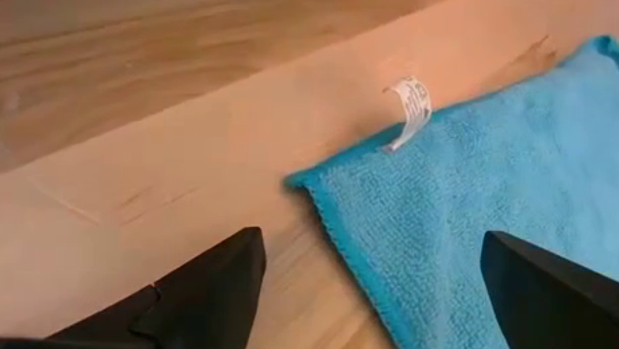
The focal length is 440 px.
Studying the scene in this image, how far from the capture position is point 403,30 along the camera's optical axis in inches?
7.02

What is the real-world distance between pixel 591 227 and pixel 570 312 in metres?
0.141

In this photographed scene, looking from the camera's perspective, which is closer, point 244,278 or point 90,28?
point 244,278

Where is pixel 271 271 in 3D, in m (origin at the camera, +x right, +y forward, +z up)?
(-0.010, 0.116, -0.026)

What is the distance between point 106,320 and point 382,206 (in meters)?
0.092

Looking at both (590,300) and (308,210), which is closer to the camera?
(590,300)

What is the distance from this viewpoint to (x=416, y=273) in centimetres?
13.5

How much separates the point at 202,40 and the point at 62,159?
0.053 meters

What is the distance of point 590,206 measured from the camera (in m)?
0.190

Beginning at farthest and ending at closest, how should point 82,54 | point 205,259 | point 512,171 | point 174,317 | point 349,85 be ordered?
1. point 512,171
2. point 349,85
3. point 82,54
4. point 205,259
5. point 174,317

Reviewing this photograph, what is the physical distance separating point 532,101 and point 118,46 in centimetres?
17.6

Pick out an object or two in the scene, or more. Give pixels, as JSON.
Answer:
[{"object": "small white tag", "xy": [411, 109]}]

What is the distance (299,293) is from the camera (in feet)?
0.387

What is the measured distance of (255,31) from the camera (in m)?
0.143

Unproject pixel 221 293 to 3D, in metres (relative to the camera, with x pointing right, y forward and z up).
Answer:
(-0.016, 0.079, -0.021)

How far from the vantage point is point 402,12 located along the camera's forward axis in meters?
0.182

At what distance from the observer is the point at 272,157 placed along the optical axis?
0.129 metres

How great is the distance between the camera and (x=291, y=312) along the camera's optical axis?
11.5cm
